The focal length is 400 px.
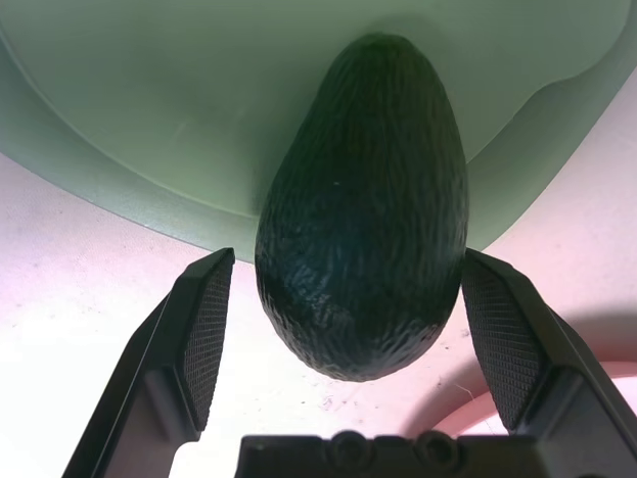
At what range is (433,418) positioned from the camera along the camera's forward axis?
192 mm

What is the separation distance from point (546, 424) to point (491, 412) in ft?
0.288

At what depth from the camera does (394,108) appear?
0.315 feet

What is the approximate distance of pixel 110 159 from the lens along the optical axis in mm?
129

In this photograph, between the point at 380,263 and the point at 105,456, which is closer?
the point at 105,456

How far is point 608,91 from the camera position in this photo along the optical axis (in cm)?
12.3

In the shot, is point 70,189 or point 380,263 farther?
point 70,189

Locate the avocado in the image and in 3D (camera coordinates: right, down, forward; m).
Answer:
(367,201), at (0.011, -0.009, 0.095)

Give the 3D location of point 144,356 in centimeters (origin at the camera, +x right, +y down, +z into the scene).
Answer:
(-3.5, 2.4, 8.1)

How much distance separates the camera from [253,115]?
0.412ft

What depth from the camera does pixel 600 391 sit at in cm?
7.3

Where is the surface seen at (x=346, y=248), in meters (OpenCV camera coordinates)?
(0.007, 0.002, 0.096)

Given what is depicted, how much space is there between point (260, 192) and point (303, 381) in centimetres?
9.0

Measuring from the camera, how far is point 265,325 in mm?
163

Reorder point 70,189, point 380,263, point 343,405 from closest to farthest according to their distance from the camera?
point 380,263, point 70,189, point 343,405

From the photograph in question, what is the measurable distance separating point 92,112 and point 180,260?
0.057 m

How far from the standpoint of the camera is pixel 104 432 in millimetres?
67

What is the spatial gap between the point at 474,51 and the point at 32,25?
0.126 metres
